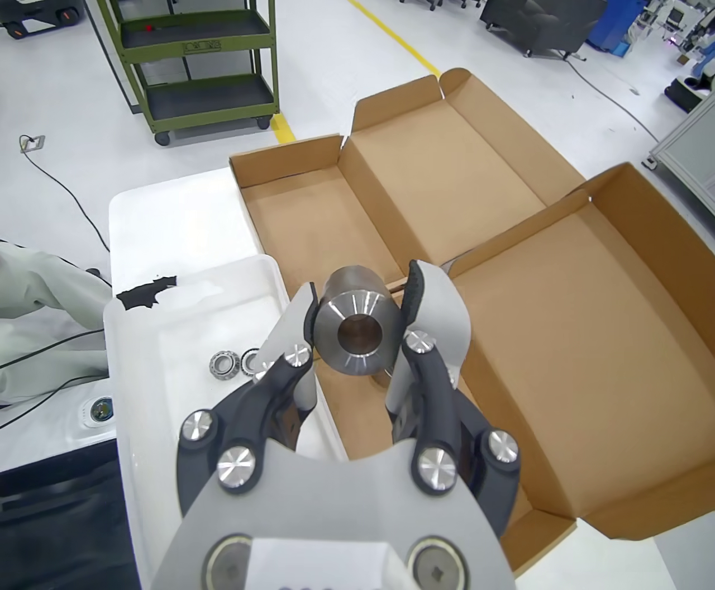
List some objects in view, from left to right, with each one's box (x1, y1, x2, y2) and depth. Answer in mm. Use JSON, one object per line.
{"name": "green utility cart", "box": [98, 0, 279, 146], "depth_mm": 1262}
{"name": "white plastic tray", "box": [104, 255, 347, 590], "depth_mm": 358}
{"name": "black tape piece", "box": [116, 276, 177, 310], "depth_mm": 303}
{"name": "metal bearing", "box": [209, 351, 241, 380], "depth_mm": 355}
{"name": "brown cardboard box", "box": [231, 70, 715, 573], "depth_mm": 283}
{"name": "metal bearing", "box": [240, 348, 259, 377], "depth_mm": 351}
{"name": "black sofa", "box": [480, 0, 607, 57], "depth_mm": 2102}

